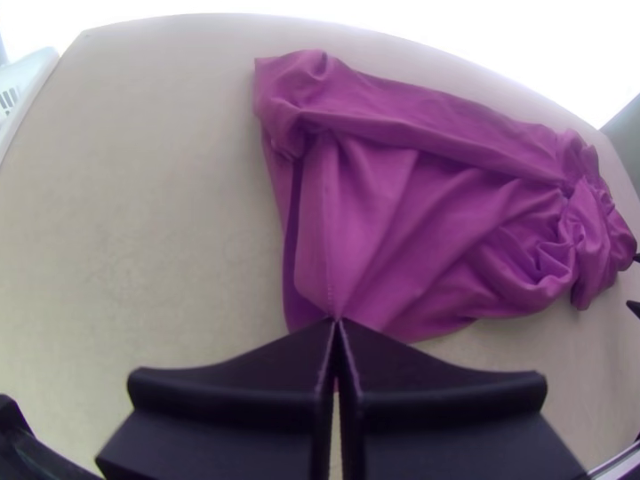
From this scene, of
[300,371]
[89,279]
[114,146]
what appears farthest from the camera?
[114,146]

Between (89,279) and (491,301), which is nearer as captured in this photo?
(89,279)

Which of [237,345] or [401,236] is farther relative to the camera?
[401,236]

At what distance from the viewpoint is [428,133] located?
25.0cm

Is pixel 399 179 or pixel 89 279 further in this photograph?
pixel 399 179

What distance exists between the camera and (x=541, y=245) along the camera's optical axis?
24.9cm

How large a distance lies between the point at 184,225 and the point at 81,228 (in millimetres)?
85

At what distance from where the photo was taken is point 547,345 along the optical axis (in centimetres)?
22.1

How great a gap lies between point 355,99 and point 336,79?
0.03m

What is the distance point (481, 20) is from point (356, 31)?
240 mm

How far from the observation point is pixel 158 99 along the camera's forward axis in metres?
0.23

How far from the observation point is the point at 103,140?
205 millimetres

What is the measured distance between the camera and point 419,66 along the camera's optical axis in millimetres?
350

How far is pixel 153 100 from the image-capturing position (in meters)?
0.23

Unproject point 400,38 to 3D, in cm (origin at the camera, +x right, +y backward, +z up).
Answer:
(11.7, -37.7, 30.4)

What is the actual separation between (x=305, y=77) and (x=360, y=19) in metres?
0.26

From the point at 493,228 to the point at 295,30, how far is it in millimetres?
325

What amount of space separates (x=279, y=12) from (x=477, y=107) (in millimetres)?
295

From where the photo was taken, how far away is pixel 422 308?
0.658ft

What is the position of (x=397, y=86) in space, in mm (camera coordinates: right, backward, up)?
(83, -298, 168)

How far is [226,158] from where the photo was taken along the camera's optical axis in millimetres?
223

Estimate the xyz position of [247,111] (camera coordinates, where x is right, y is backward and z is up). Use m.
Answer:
(-0.064, -0.247, 0.112)

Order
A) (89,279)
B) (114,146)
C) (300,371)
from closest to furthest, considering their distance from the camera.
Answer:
(300,371) → (89,279) → (114,146)
